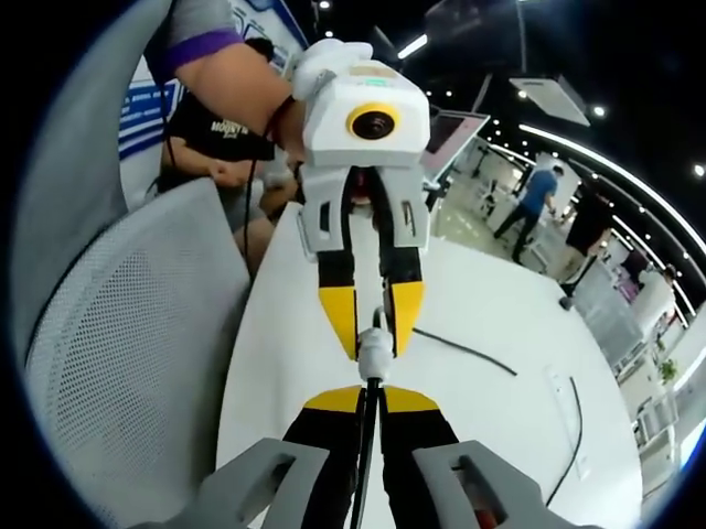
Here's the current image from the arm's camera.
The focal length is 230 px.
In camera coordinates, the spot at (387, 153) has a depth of 4.6 in.
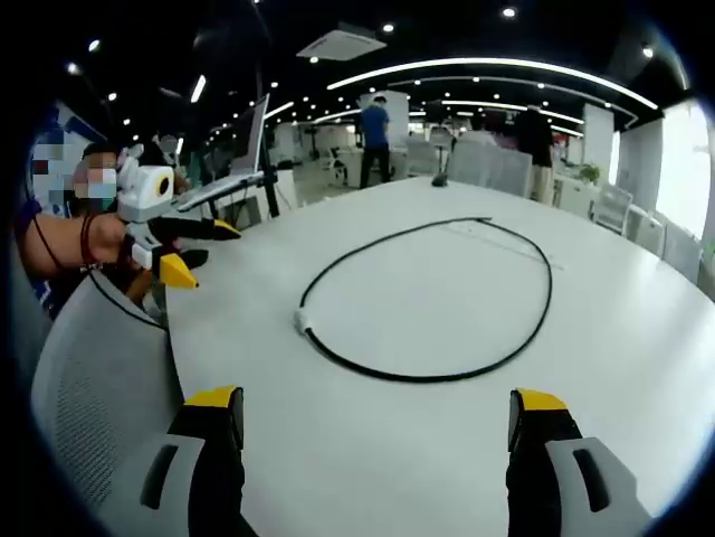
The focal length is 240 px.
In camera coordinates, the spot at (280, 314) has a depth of 11.9 in.
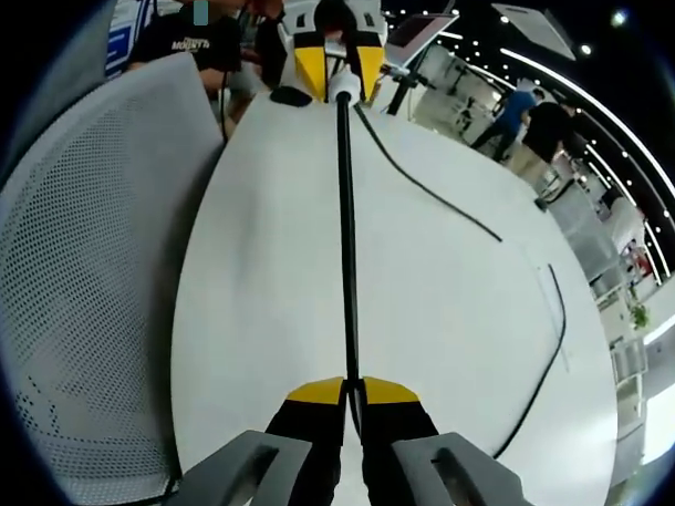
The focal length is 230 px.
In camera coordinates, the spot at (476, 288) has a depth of 10.6 in.
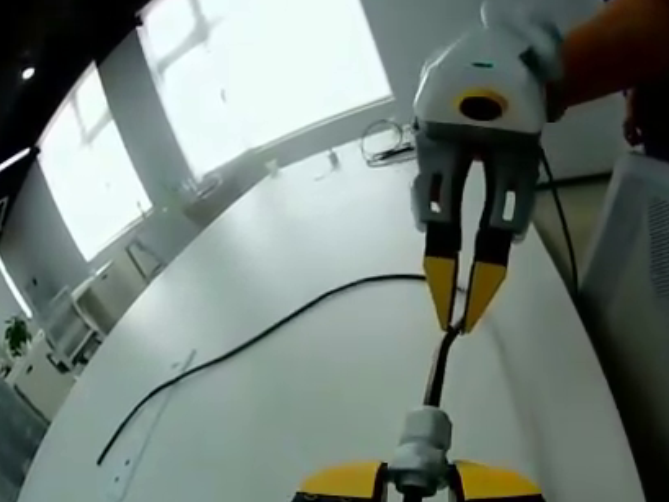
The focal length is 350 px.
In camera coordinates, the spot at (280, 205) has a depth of 47.5 in.
